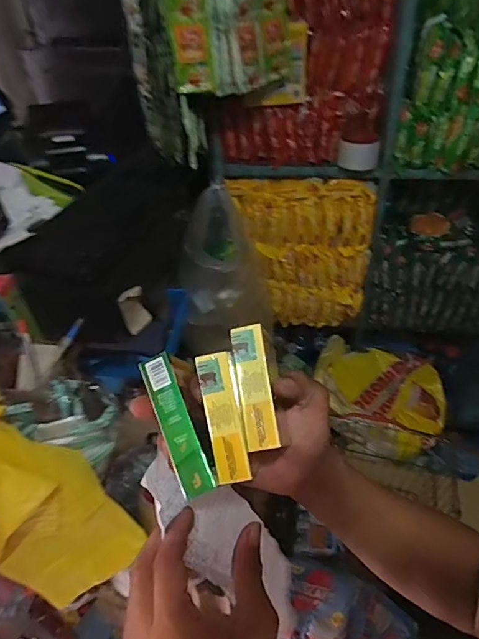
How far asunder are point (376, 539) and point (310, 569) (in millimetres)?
406

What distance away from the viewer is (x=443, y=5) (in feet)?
2.451

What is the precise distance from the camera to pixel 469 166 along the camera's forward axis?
31.98 inches

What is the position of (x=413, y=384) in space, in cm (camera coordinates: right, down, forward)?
(44.0, 16.5, 107.8)

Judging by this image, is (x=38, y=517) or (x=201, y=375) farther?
(x=38, y=517)

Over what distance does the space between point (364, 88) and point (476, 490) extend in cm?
85.1

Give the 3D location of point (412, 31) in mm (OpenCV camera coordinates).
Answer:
(282, -467, 713)

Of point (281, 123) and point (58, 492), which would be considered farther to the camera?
point (281, 123)

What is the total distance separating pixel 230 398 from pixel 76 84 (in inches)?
33.15

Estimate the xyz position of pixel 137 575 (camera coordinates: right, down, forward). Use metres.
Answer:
(-0.066, 0.167, 0.286)

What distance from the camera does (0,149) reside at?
76.5cm

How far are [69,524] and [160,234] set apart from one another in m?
0.493

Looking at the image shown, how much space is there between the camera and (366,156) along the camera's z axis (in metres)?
0.827

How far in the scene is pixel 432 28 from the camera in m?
0.671

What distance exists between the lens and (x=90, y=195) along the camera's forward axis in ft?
2.329

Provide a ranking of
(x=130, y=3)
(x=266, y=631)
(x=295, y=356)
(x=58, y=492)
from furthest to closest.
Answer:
(x=295, y=356)
(x=130, y=3)
(x=58, y=492)
(x=266, y=631)

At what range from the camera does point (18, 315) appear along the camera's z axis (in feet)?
1.915

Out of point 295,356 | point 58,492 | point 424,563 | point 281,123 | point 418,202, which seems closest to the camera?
point 424,563

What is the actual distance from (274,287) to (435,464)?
58.8 cm

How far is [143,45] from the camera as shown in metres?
0.674

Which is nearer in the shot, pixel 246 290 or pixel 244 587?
pixel 244 587

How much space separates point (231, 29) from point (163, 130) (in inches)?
7.35

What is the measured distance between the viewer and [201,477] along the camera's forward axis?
0.291 meters
